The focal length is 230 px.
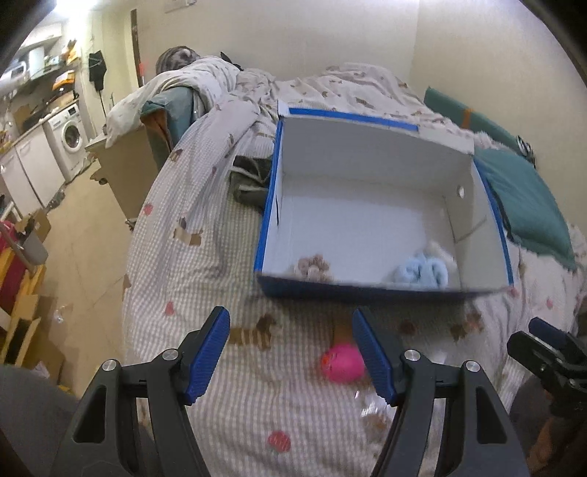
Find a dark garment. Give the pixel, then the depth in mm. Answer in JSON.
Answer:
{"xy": [253, 179], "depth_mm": 417}

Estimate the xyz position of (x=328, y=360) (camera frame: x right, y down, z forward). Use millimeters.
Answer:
(38, 112, 208)

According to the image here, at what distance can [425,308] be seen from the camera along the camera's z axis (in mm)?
286

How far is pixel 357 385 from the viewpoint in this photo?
0.692 feet

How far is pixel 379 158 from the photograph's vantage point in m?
0.324

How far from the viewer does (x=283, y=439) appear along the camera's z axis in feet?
0.519

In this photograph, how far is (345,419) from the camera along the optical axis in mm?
178

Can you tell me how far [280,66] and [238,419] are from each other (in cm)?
173.7

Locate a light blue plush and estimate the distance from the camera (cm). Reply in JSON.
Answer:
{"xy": [422, 273], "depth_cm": 26.3}

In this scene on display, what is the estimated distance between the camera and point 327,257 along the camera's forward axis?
319 mm

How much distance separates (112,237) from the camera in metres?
0.994

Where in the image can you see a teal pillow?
[525,201]

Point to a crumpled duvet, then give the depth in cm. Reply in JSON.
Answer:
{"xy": [294, 88], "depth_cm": 99.5}

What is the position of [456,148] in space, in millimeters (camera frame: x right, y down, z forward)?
(272, -167, 270)

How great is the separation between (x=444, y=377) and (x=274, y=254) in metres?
0.264

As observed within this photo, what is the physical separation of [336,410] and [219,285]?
21.3 cm

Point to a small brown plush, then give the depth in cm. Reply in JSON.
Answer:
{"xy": [312, 266], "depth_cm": 30.0}

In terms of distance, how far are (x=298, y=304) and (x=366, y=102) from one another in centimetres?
110.9

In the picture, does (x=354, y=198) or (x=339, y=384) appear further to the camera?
(x=354, y=198)

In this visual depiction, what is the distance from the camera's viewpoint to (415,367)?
0.064 metres

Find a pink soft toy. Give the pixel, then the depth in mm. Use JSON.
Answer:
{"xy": [343, 363], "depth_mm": 202}

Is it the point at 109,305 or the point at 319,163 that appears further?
the point at 109,305

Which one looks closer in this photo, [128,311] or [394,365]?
[394,365]
